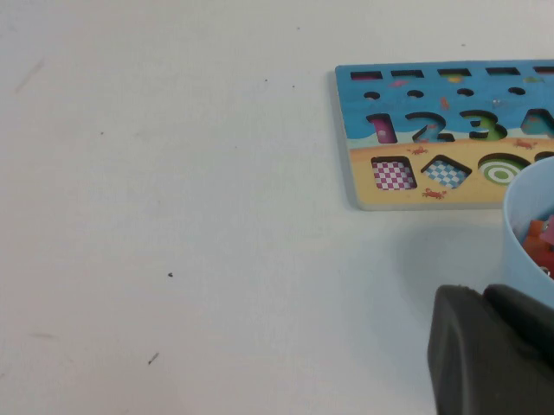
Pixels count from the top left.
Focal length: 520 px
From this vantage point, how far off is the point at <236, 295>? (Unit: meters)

0.278m

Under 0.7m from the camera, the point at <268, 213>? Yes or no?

yes

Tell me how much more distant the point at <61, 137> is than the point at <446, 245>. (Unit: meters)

0.107m

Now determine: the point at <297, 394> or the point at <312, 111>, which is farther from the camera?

the point at <312, 111>

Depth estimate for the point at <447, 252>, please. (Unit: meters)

0.294m

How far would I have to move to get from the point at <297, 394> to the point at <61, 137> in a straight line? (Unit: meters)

0.280m

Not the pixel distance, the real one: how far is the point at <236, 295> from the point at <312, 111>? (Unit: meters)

0.188m

